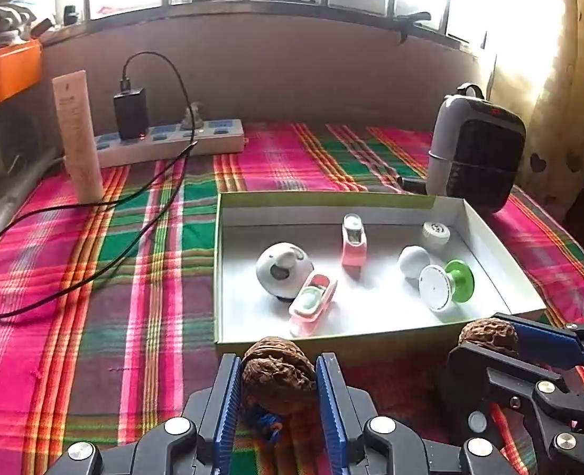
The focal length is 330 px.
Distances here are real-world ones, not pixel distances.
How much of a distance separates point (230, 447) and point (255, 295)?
14.9 cm

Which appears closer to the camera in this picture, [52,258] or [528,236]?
[52,258]

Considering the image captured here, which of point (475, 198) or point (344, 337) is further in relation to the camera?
point (475, 198)

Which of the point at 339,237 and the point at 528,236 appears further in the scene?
the point at 528,236

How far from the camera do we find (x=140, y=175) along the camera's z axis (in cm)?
36.5

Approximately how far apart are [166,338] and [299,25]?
0.543 metres

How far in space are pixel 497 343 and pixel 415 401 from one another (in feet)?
0.246

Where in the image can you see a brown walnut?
(277, 373)

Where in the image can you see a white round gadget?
(283, 270)

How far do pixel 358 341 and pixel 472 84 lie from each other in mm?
340

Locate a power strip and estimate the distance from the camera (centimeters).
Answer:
[172,138], 39.5 centimeters

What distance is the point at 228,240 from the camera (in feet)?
0.871

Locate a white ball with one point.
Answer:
[414,259]

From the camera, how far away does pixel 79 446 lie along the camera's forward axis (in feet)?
0.186

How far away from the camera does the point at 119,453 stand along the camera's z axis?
60mm

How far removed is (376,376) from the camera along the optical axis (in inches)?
7.03

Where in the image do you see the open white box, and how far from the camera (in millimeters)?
[510, 286], 231 millimeters

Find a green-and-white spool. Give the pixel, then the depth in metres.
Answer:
(445, 283), 0.206 metres

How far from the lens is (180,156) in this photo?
36.7 cm

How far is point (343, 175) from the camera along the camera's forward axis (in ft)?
1.283

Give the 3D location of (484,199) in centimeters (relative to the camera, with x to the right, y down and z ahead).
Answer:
(22.3, -5.0, 32.9)

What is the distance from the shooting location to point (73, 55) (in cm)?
39.9

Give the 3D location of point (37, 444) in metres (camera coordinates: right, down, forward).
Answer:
(-0.149, 0.114, 0.116)
